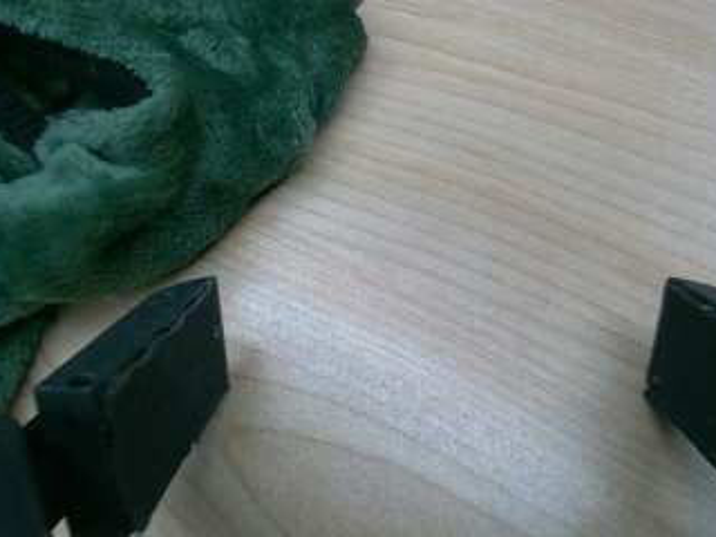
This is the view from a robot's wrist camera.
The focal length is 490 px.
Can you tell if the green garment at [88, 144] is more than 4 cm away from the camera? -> Yes.
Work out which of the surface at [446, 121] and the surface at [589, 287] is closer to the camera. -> The surface at [589, 287].
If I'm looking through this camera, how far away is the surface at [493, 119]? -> 12.9 cm.
